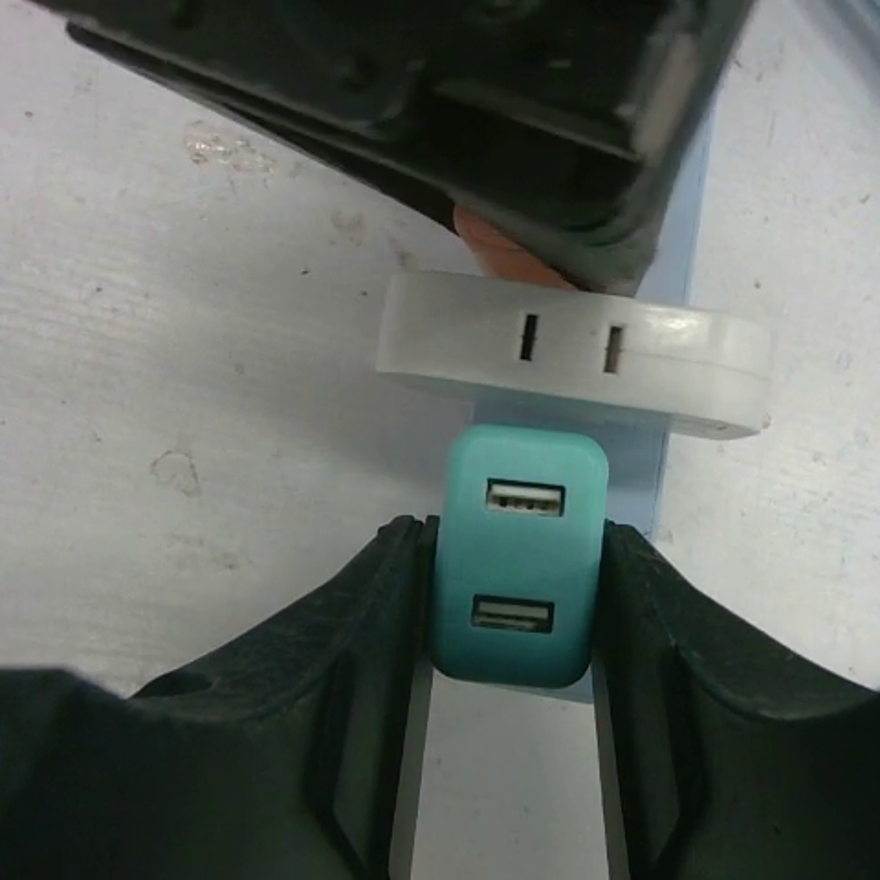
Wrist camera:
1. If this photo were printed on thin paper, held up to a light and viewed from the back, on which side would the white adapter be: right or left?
Left
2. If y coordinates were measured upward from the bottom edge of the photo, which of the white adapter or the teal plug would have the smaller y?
The teal plug
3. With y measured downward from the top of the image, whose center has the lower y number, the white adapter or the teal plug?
The white adapter
